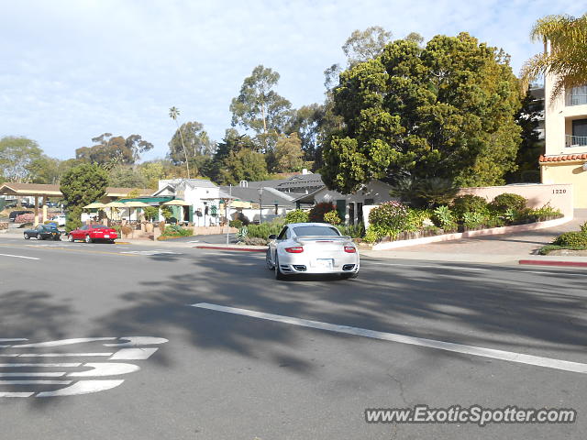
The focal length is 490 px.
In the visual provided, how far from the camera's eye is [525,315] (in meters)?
7.73

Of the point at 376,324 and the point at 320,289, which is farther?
the point at 320,289

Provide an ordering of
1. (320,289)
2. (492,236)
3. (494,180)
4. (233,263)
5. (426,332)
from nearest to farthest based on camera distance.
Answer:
(426,332), (320,289), (233,263), (492,236), (494,180)

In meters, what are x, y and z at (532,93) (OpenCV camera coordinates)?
(19.90, -10.58, 40.97)

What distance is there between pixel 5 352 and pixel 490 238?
21907 millimetres

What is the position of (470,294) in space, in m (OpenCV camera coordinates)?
(3.52, 1.48, 9.77)

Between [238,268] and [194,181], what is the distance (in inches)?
1449

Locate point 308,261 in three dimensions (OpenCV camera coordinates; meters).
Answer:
(0.36, 0.98, 11.59)

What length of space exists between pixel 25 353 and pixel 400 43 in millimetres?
25371

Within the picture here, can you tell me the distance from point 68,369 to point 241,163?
69531mm

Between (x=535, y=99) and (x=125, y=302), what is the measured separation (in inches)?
1554

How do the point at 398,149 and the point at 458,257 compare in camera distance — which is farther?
the point at 398,149

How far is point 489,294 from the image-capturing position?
9711 millimetres

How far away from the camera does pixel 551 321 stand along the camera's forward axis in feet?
23.9

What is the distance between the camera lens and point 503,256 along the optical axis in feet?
59.3

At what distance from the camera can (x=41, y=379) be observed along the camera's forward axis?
5.35 m

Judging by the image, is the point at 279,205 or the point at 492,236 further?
the point at 279,205

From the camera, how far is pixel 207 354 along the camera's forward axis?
611 centimetres

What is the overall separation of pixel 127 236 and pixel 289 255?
1315 inches

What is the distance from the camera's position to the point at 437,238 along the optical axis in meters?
24.9

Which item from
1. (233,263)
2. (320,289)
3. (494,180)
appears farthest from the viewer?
(494,180)

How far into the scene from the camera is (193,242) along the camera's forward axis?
109ft

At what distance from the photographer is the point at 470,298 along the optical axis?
9.37 m
